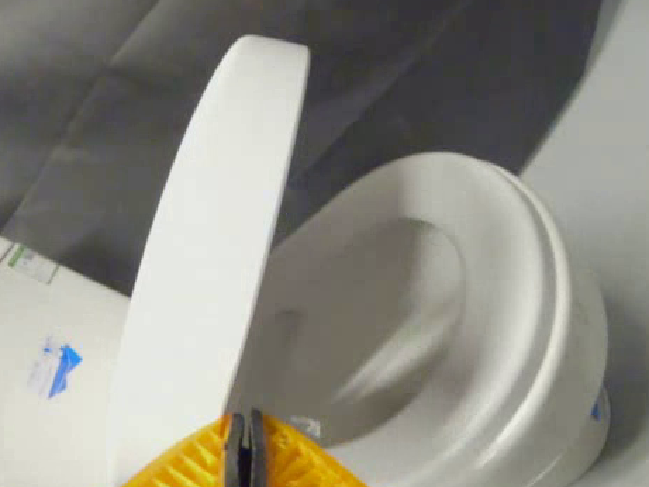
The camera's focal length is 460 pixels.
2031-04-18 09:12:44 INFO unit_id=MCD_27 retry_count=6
Give me the depth of the spot at <200, 255>. A rough figure will do. Reply in plain English.
=> About 14 centimeters.
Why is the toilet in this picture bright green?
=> It isn't green; it's white.
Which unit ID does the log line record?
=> The log line records the unit ID MCD_27.
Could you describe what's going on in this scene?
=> A camera looks down at a white toilet with its lid raised, seen at a tilted angle. Part of a ribbed yellow-orange gripper shows at the bottom edge. Dark sheeting and a pale grey surface make up the surroundings.
Camera-to-spot at <211, 463> range? A rough figure will do. Reply in plain English.
=> Roughly 11 centimeters from the viewpoint.
Estimate the camera's range to the white toilet @ <466, 337>. A rough figure will do. Reply in plain English.
=> Looks like 22 centimeters.
If I drew a straight line from the spot at <211, 463> to the white toilet @ <466, 337>, how long would it be? A rough figure will do. Reply in plain English.
=> Around 15 centimeters.
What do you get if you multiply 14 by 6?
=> 84
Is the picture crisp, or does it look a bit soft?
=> A bit soft and slightly blurry.
